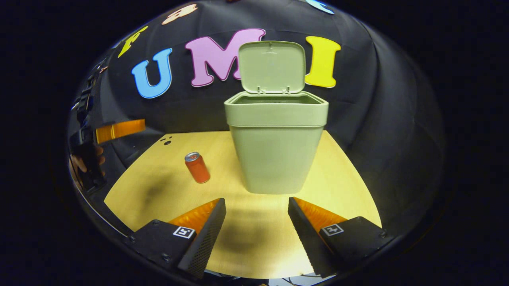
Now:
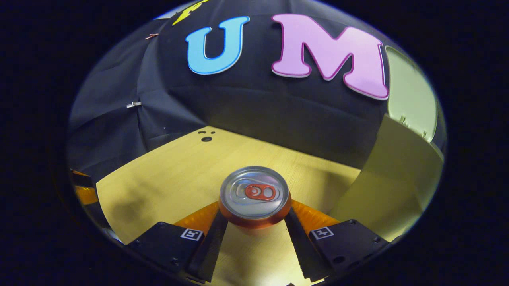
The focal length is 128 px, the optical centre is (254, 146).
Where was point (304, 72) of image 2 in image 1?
[209, 81]
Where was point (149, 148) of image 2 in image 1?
[128, 165]
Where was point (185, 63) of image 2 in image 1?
[136, 92]
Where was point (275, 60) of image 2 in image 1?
[192, 78]
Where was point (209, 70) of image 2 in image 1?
[154, 94]
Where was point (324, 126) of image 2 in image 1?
hidden
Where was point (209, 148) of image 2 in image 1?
[171, 148]
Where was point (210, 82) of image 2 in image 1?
[158, 102]
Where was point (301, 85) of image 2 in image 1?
[212, 88]
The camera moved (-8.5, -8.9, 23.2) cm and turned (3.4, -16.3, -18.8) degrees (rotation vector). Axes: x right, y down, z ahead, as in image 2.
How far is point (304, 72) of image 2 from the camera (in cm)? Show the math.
In image 1: (209, 81)
Lens distortion: too large to triangulate
Depth by eye ~ 28.2 cm
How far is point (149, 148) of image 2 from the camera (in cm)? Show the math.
In image 1: (128, 165)
Lens distortion: too large to triangulate
Depth by eye ~ 70.9 cm
